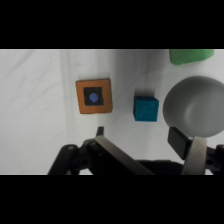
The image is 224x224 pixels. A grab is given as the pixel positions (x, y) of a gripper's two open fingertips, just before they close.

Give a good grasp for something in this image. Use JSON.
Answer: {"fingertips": [[130, 107], [159, 108]]}

